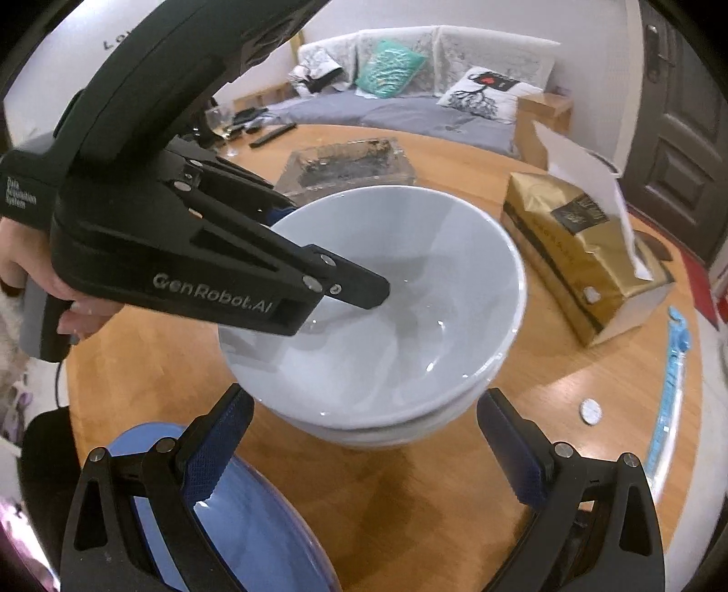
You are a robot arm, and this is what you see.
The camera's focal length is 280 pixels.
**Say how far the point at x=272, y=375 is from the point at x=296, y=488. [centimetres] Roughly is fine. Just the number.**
8

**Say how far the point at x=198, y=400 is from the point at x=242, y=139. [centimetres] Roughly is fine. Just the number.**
76

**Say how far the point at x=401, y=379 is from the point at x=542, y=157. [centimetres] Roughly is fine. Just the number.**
90

